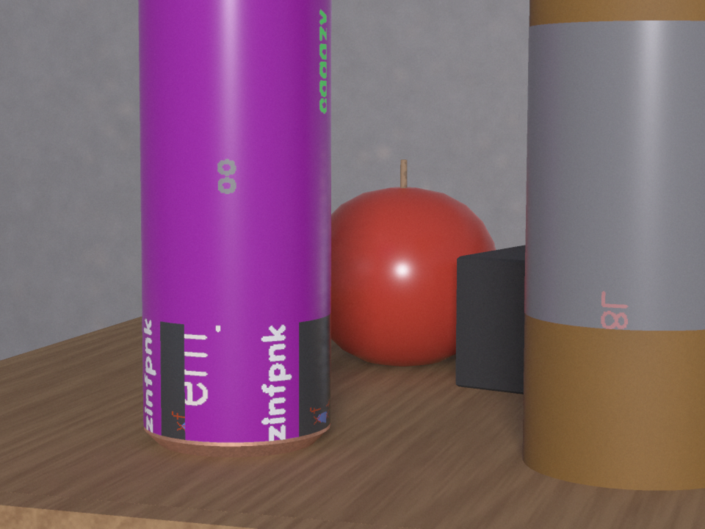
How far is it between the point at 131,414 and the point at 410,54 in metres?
3.052

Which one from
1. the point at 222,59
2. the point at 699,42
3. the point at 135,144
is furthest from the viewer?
the point at 135,144

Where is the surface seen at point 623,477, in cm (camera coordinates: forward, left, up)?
(36.9, -6.7, -5.3)

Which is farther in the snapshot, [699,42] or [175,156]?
[175,156]

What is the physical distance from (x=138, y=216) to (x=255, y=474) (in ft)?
11.088

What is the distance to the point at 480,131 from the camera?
3.421 meters

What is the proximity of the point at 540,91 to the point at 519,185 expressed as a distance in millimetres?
3049

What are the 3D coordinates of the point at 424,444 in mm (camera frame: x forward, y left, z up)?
(417, -20, -51)

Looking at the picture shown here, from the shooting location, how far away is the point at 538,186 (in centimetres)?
38.0

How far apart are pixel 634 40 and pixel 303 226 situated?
101 millimetres

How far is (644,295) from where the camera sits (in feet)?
1.191

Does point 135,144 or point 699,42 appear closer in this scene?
point 699,42

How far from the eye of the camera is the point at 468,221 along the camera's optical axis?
525 mm

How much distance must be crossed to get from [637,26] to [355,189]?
3177 millimetres

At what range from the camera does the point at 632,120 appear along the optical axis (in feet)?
1.179

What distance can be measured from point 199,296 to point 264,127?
0.048m

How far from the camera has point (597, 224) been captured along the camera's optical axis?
0.365 m

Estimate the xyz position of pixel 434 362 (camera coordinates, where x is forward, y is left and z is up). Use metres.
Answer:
(0.535, -0.029, -0.035)

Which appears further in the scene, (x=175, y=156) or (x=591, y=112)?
(x=175, y=156)

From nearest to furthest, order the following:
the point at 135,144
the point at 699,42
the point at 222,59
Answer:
1. the point at 699,42
2. the point at 222,59
3. the point at 135,144

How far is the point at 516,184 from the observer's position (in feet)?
11.177

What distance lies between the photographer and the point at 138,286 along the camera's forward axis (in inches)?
147.18

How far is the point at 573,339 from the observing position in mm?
372
